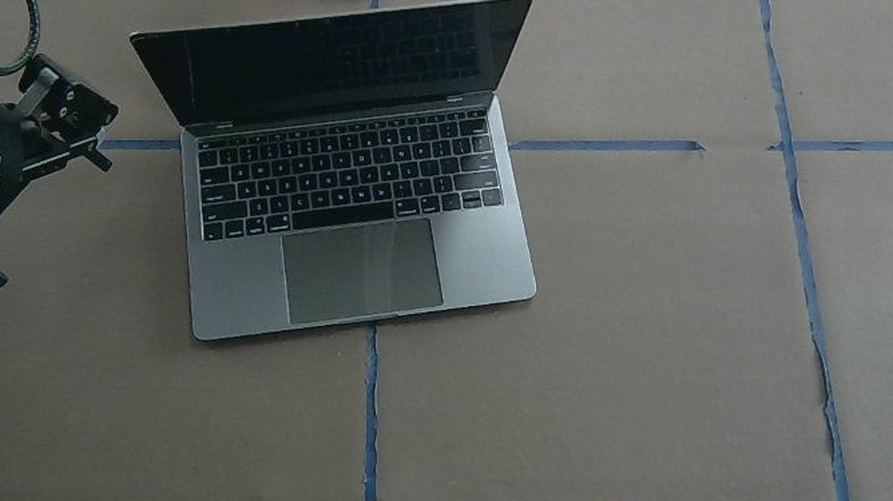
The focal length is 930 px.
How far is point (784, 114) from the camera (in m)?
0.911
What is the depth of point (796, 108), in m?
0.914
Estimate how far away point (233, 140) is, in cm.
89.0
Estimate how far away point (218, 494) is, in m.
0.783
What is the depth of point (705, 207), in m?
0.879
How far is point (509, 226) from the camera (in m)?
0.854
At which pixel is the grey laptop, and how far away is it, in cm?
(266, 114), 89.5 cm
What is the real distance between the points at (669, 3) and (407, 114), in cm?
30.3
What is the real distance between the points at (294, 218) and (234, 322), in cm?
11.0
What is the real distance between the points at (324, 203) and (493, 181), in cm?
16.0
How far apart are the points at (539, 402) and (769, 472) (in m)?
0.200
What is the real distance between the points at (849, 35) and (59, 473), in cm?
85.8
